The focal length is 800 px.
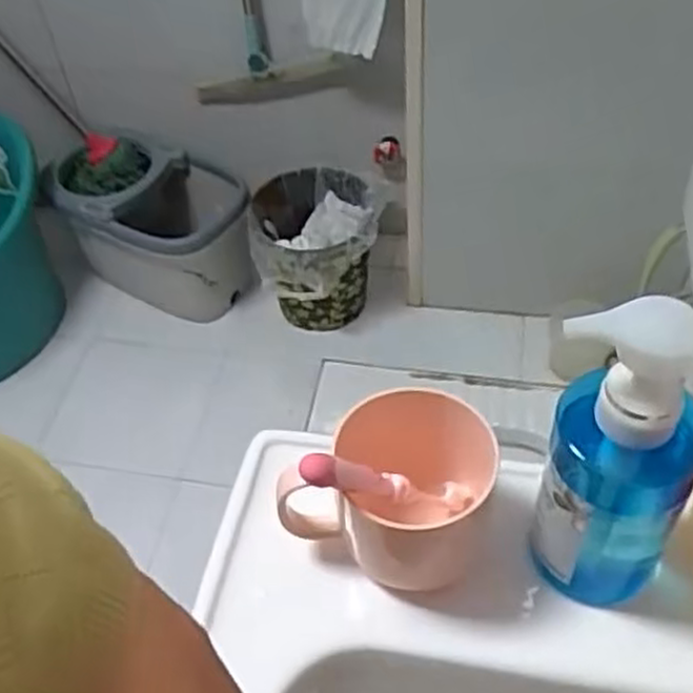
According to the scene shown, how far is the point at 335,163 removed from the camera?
194.7 cm

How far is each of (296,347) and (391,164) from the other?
0.48 m

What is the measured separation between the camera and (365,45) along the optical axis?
1.71 meters

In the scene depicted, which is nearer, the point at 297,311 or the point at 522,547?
the point at 522,547

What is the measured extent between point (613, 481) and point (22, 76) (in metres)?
1.83

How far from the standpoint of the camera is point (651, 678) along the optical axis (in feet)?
1.37

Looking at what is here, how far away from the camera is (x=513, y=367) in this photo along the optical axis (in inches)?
70.84

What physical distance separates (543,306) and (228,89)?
0.91 m

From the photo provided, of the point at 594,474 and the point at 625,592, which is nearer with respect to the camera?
the point at 594,474

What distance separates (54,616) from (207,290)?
1.60 m

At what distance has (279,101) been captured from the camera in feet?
6.15

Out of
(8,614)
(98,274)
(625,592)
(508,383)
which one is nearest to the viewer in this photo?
(8,614)

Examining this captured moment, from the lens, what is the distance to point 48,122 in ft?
6.17

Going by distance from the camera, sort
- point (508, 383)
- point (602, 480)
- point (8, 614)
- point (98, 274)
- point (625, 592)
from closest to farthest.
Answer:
1. point (8, 614)
2. point (602, 480)
3. point (625, 592)
4. point (508, 383)
5. point (98, 274)

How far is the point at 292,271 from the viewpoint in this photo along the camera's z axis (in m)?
1.67

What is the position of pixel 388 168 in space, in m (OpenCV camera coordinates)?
(0.097, -0.409, 1.850)

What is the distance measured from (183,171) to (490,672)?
1.67m

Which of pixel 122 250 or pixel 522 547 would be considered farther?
pixel 122 250

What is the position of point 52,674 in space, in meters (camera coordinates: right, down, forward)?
(-0.086, 0.096, 0.235)

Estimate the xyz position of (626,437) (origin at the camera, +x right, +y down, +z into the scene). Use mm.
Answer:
(124, 41, 356)

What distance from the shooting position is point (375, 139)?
181.4cm

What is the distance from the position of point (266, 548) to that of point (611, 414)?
0.792ft

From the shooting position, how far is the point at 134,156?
1.97m
